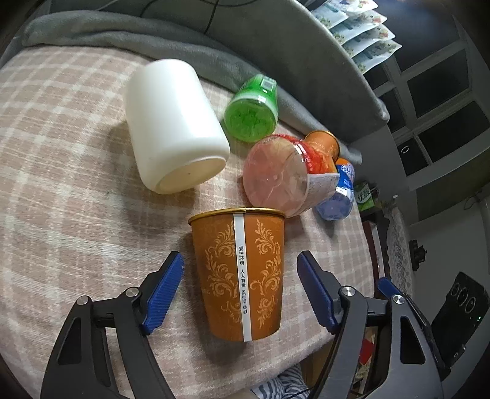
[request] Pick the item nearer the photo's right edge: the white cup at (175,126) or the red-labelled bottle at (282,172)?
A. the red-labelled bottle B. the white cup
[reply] A. the red-labelled bottle
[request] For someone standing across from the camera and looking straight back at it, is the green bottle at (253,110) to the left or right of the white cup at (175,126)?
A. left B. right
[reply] A. left
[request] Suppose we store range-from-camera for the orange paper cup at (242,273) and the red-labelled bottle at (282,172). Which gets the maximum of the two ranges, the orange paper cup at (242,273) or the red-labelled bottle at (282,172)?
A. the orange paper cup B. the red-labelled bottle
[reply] B. the red-labelled bottle
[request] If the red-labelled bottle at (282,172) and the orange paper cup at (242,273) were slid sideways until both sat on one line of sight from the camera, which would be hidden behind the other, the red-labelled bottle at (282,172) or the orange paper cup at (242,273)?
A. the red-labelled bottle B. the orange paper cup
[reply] A. the red-labelled bottle
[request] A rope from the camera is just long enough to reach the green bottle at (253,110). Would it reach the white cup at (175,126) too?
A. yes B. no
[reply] A. yes
